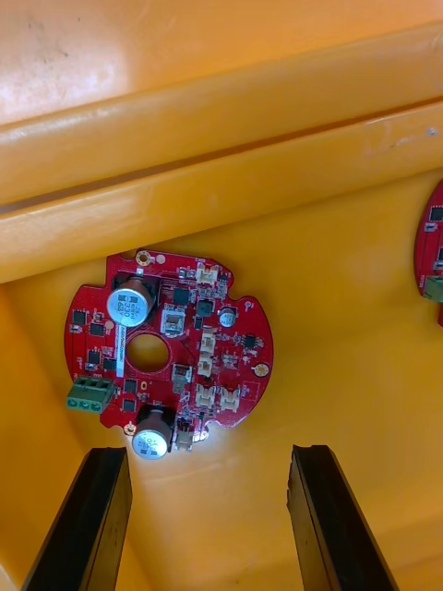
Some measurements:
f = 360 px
Estimate how far from the lens point 366,45 is. Reply in plain English.
Its depth is about 78 mm.

Estimate how far from the lens point 265,109 is. Reply in plain English.
Its depth is about 79 mm.

Estimate how far from the lens point 155,337 is. Reply in plain English.
Its depth is about 160 mm.

